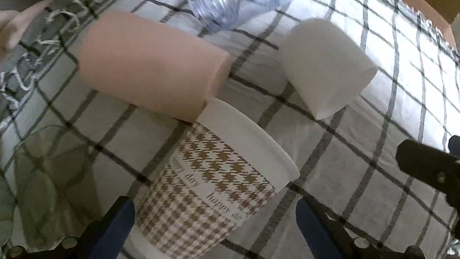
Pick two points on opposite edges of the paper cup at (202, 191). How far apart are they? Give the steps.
True size ≈ 5.2 cm
Edges: (165, 166), (245, 220)
Size in pixels = √((245 - 165)² + (220 - 166)²) = 97 px
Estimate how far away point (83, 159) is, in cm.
17.3
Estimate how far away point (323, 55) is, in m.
0.126
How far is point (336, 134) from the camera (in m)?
0.166
